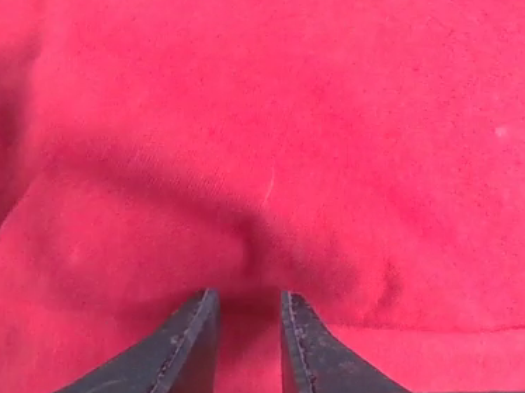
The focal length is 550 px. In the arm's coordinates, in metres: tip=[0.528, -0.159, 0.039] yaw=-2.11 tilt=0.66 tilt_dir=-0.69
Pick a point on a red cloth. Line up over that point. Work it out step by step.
Red cloth: pixel (426, 115)
Where the gripper would land: (246, 297)
Offset right in the picture: about 0.049 m
Offset up in the picture: about 0.049 m
Picture right, in the arm's axes = (cos(yaw), sin(yaw)) = (cos(-2.11), sin(-2.11)) = (-0.513, -0.858)
Picture up, in the arm's axes = (-sin(yaw), cos(yaw)) = (0.858, -0.513)
Move = offset right * picture right + offset up * picture up = 0.049 * (-0.513, -0.858) + 0.049 * (0.858, -0.513) = (0.017, -0.067) m
Target = tip + move = (0.528, -0.159) + (0.017, -0.067) = (0.545, -0.226) m
Length of the move = sqrt(0.017^2 + (-0.067)^2) = 0.069 m
Already lined up (within 0.02 m)? 0.069 >= 0.02, so no
